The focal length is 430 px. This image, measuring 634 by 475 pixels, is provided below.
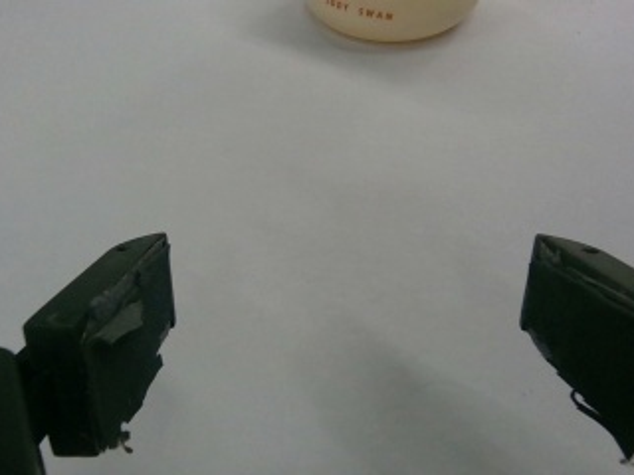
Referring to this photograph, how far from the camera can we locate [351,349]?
142 millimetres

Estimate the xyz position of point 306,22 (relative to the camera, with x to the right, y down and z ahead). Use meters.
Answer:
(-0.006, -0.126, 0.252)

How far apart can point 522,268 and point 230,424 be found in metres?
0.113

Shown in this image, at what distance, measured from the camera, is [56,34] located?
0.836 ft

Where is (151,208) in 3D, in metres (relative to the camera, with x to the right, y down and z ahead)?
(-0.068, -0.012, 0.176)

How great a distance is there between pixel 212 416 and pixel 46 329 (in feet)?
0.264

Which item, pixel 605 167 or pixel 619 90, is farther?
pixel 619 90

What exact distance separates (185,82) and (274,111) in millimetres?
55

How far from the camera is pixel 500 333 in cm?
14.4

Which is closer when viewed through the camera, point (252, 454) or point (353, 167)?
point (252, 454)

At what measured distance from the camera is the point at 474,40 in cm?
23.5

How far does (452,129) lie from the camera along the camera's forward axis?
197 millimetres

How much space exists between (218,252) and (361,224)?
56 millimetres

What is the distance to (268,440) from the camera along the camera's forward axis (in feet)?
0.416

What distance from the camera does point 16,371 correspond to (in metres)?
0.061

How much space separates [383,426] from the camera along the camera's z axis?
12.9 cm

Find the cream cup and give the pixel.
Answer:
(393, 18)

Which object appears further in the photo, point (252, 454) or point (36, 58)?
point (36, 58)
